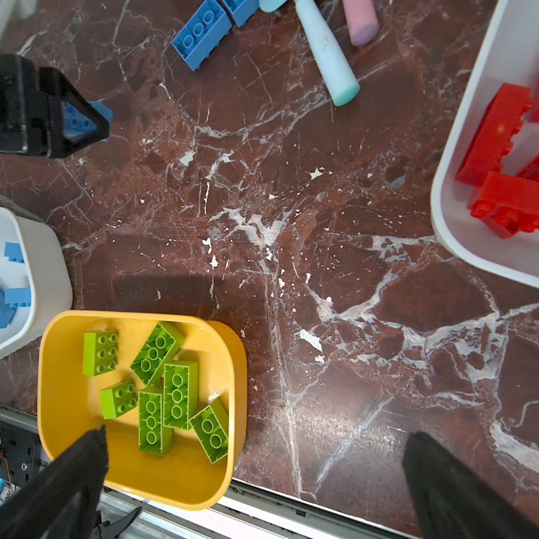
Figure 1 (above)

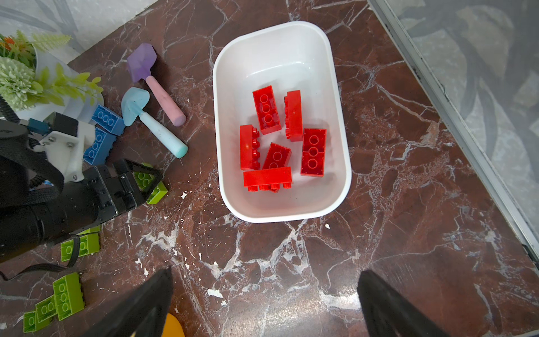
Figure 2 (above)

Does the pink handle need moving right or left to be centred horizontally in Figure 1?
left
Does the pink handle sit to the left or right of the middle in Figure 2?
left
